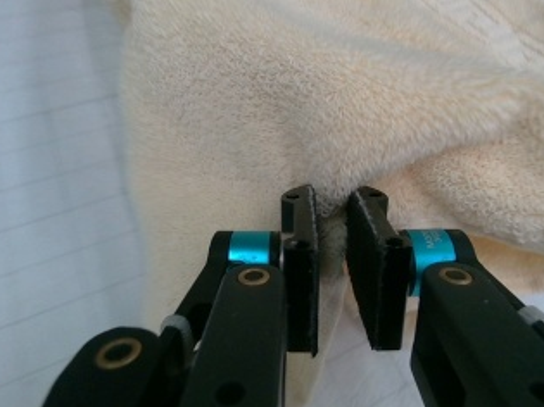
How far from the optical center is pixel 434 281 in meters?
0.07

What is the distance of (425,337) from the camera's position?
70mm

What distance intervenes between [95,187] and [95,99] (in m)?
0.05

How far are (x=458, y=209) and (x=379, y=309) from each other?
0.08 meters

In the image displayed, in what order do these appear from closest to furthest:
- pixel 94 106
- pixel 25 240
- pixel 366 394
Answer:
pixel 366 394
pixel 25 240
pixel 94 106

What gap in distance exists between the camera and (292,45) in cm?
14.8

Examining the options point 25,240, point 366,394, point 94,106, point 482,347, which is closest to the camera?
point 482,347

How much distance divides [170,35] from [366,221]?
0.13 meters

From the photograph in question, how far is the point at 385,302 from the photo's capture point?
7.9 centimetres

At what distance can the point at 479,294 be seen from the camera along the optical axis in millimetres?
63

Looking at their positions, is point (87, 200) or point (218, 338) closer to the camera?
point (218, 338)

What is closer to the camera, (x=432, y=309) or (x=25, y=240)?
(x=432, y=309)

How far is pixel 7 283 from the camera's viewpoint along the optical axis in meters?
0.14

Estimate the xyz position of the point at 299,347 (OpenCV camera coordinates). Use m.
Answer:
(0.006, 0.032, 0.082)

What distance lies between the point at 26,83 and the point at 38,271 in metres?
0.10

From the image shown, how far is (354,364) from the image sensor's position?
0.14 meters

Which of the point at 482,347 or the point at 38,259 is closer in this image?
the point at 482,347

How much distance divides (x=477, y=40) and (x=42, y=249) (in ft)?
0.88

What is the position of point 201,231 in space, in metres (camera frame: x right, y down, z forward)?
(-0.027, 0.011, 0.147)

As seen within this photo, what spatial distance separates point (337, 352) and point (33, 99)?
0.602 ft

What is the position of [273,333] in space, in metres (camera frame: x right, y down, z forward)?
(0.000, 0.020, 0.056)

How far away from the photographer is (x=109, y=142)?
0.585ft

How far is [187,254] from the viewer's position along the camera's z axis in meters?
0.14
